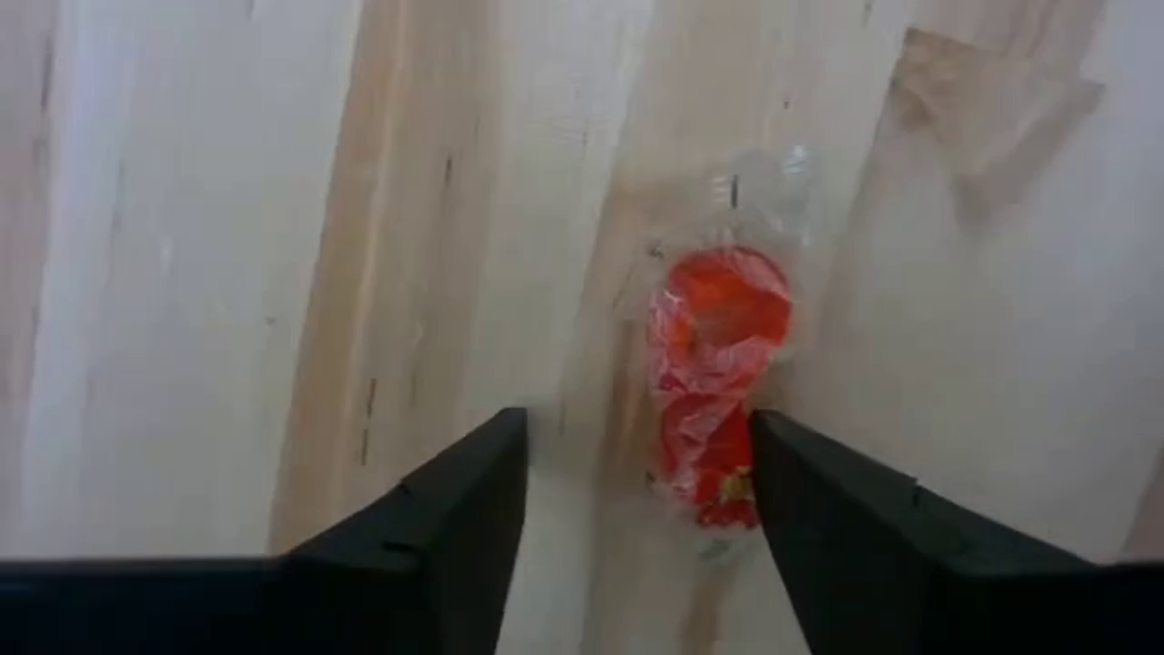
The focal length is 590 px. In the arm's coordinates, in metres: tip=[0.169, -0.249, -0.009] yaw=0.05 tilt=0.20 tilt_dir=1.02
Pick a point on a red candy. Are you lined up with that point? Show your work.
Red candy: at (715, 381)
Spot straight below the gripper: (641, 435)
Error right in the image ≈ 0.012 m
Error up in the image ≈ 0.011 m
Image right, in the arm's axes = (cos(yaw), sin(yaw)) = (cos(0.05), sin(0.05)) = (0.999, 0.050)
Image up, in the arm's axes = (-sin(yaw), cos(yaw)) = (-0.050, 0.999)
Move = error right * image right + error up * image up = 0.012 * (0.999, 0.050) + 0.011 * (-0.050, 0.999) = (0.011, 0.012) m
Goal = tip + move = (0.169, -0.249) + (0.011, 0.012) = (0.180, -0.237) m
Distance to move = sqrt(0.011^2 + 0.012^2) = 0.016 m
Lined up (within 0.02 m)? 0.016 < 0.02, so yes
